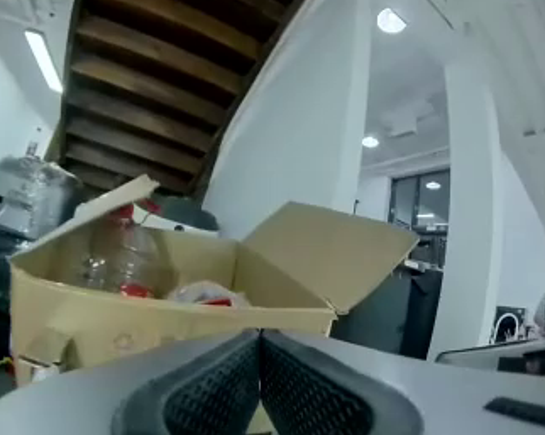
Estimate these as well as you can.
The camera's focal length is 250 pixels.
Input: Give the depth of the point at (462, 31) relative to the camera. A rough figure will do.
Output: approx. 46 in
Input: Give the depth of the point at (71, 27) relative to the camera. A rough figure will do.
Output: approx. 42 in
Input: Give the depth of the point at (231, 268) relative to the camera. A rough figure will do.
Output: approx. 36 in
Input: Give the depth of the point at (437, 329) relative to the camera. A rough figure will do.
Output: approx. 45 in
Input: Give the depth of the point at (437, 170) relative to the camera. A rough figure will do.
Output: approx. 239 in
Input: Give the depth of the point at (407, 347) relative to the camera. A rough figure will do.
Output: approx. 49 in
